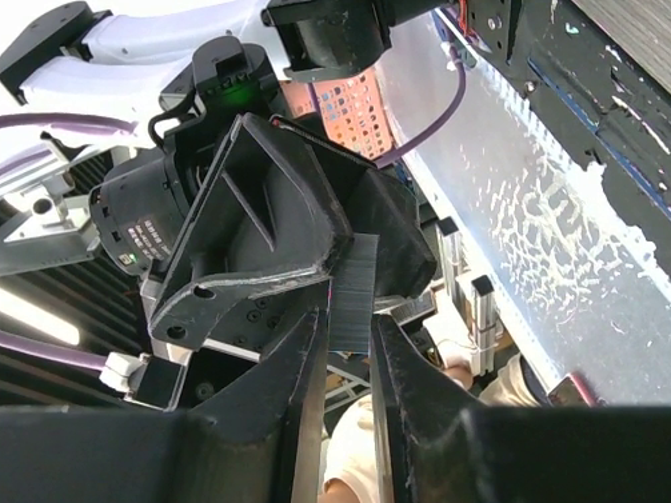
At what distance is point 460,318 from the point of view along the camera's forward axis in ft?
3.315

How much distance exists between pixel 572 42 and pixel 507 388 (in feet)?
3.000

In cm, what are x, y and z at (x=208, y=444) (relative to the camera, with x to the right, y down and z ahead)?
(-1.0, 1.5, 4.1)

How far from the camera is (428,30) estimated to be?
1.791 ft

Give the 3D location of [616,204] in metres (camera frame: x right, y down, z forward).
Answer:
(0.192, -0.032, 0.347)

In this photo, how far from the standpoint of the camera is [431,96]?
0.651 metres

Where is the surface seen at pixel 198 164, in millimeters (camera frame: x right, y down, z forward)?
(-79, -50, 305)

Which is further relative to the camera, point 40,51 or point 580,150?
point 40,51

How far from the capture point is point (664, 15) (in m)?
0.240

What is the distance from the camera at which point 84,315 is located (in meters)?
2.819

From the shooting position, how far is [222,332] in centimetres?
23.7

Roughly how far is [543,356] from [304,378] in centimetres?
66.1

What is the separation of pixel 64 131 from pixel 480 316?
0.636m

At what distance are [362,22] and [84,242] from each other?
51.5 centimetres

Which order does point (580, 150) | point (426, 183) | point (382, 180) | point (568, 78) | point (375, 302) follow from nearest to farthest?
1. point (375, 302)
2. point (382, 180)
3. point (568, 78)
4. point (580, 150)
5. point (426, 183)

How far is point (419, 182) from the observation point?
0.944 m

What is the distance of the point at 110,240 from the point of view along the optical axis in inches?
11.16

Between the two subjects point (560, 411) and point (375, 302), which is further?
point (375, 302)

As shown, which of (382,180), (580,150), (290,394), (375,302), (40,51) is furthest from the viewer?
(40,51)

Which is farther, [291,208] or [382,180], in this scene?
[382,180]

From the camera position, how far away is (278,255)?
16.4 cm

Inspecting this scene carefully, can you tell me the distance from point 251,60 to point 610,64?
21.0cm
